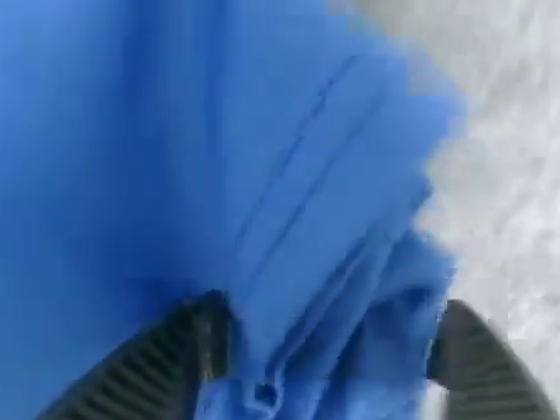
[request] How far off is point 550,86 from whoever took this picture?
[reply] 5.8 in
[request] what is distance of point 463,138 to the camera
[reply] 5.7 in
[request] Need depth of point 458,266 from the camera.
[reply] 5.9 in
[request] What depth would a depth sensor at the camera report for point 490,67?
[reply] 5.7 in
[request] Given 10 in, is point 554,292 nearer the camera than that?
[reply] yes
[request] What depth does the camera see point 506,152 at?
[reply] 5.8 in
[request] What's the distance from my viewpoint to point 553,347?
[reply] 6.3 in
